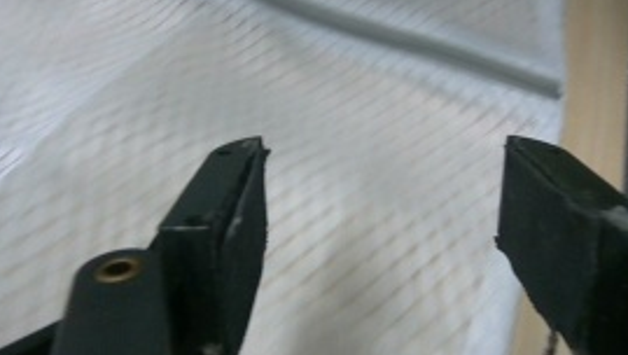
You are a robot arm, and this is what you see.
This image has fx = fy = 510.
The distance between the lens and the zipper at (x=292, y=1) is 211mm.
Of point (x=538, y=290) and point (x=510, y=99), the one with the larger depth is point (x=510, y=99).
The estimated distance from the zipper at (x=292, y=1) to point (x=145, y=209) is 108mm.
